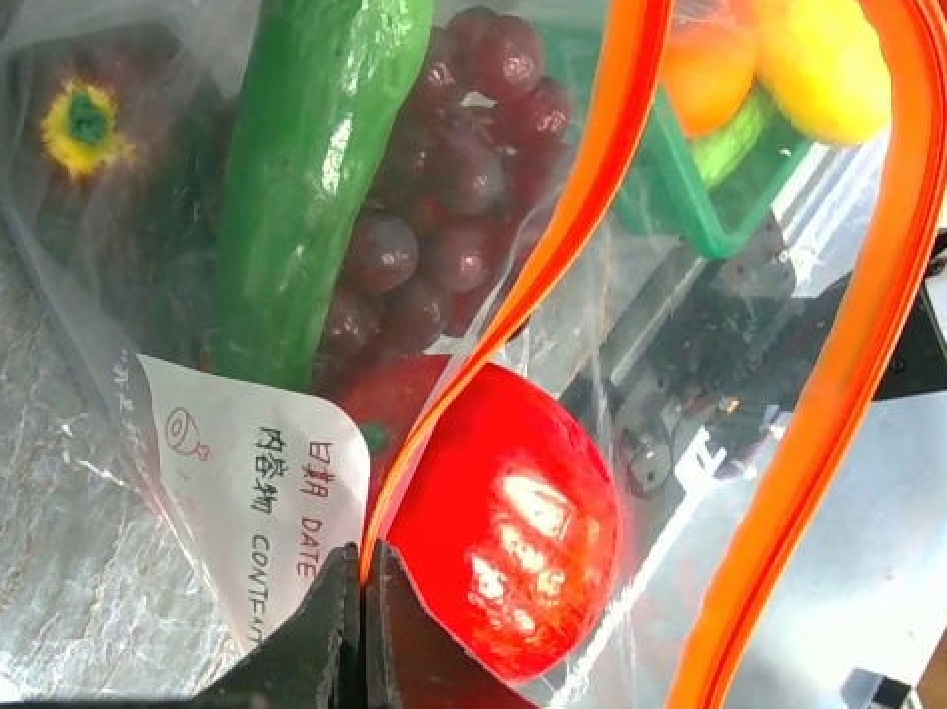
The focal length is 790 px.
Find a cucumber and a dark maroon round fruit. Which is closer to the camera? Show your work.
Cucumber: pixel (340, 46), depth ≈ 14.5 cm
Dark maroon round fruit: pixel (494, 66), depth ≈ 19.7 cm
Depths: 14.5 < 19.7
Closer to the camera: cucumber
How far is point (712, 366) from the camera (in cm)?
47.9
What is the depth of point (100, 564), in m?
0.302
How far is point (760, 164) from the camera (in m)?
0.407
